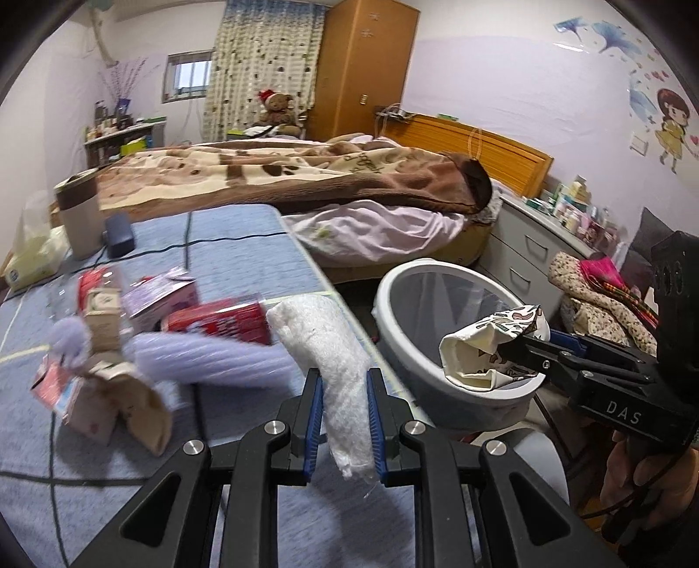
Compare the depth of pixel <412, 184> and pixel <228, 236>. Which is farther?
Pixel <412, 184>.

From the camera's point of view, is pixel <333, 334> or pixel <332, 150> farther away?
Pixel <332, 150>.

Is pixel <335, 376> more distant from the camera than 5.4 cm?
Yes.

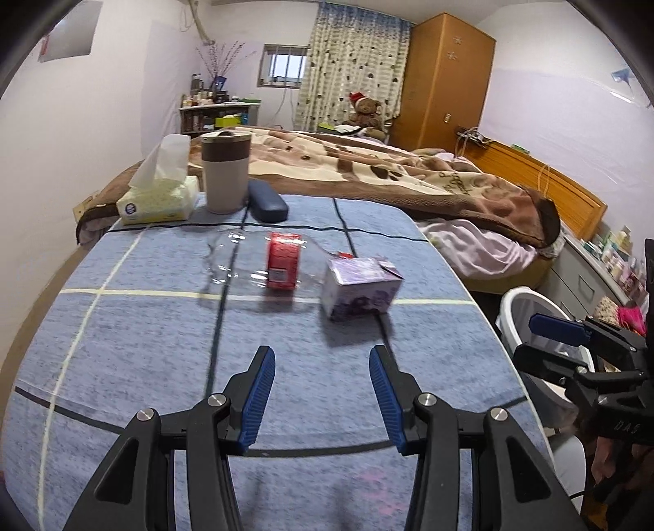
Compare the depth of pixel <323, 80> and pixel <381, 167>. Which is farther?
Pixel <323, 80>.

From the camera's point of view, is pixel <443, 356> or pixel <354, 114> farther away?
Pixel <354, 114>.

Is pixel <443, 412> more distant from the camera than 3.2 cm?
Yes.

